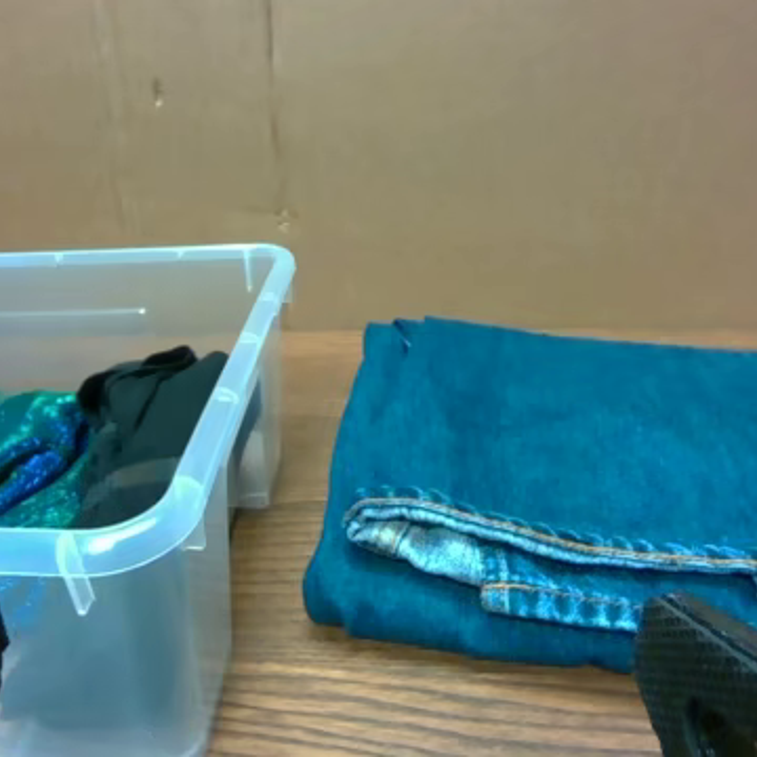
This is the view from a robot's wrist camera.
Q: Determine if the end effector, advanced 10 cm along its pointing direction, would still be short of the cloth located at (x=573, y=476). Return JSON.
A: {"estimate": true}
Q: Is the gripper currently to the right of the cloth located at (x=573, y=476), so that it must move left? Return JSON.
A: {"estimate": false}
